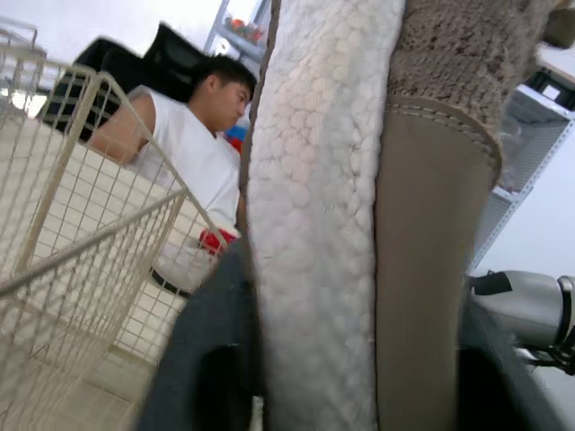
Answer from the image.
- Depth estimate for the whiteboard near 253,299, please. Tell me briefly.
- I can't find the whiteboard in this picture.
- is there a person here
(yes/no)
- yes
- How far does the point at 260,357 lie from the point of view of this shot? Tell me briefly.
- The depth is 6.1 cm.
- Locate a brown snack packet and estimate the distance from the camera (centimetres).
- The camera can't see the brown snack packet from here.
